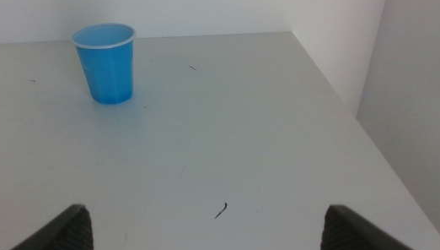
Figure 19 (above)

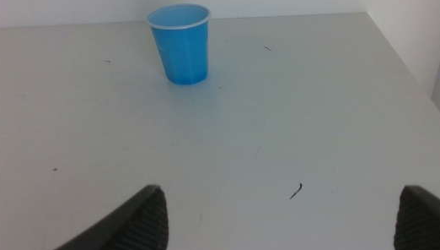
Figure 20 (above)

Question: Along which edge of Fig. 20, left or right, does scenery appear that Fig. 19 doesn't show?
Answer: Left

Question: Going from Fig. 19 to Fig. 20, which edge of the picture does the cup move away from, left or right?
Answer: Left

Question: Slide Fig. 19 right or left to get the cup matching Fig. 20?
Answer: Right

